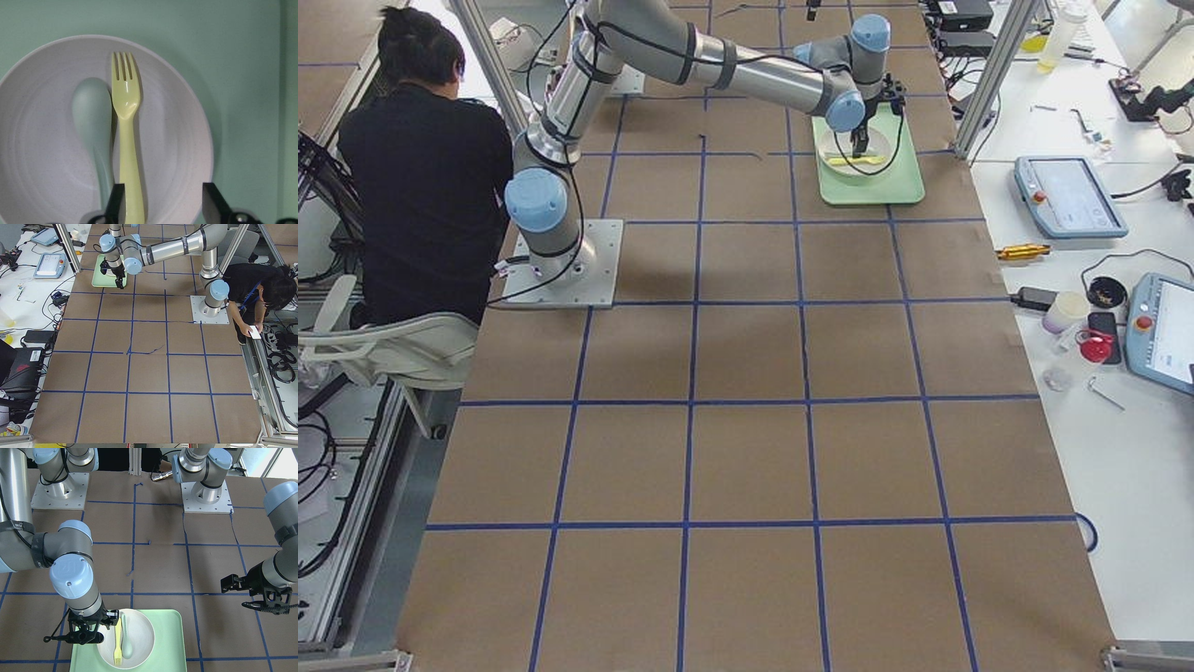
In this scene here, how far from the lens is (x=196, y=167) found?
20.5 centimetres

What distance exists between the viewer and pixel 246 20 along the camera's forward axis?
0.691ft

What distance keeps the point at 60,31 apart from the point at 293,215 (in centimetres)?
26.6

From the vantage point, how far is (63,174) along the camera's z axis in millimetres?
224

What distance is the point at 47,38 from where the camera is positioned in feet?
0.722

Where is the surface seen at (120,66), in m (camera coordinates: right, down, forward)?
(-0.025, -0.040, 0.207)

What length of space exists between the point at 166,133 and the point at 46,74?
118 millimetres

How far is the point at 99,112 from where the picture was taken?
20.8 centimetres

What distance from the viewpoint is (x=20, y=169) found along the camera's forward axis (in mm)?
220

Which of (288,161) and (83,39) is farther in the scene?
(288,161)

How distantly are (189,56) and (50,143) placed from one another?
0.151 m

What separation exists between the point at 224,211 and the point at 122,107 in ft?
0.396

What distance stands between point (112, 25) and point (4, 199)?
0.182 m

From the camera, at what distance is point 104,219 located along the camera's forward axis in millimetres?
115

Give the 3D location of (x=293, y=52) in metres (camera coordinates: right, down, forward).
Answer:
(0.125, -0.051, 0.207)

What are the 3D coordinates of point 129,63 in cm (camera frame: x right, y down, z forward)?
(-1.7, -4.2, 20.6)

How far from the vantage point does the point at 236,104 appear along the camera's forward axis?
215 millimetres

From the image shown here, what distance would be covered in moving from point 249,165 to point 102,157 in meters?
0.134

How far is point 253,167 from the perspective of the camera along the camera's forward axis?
0.712 feet
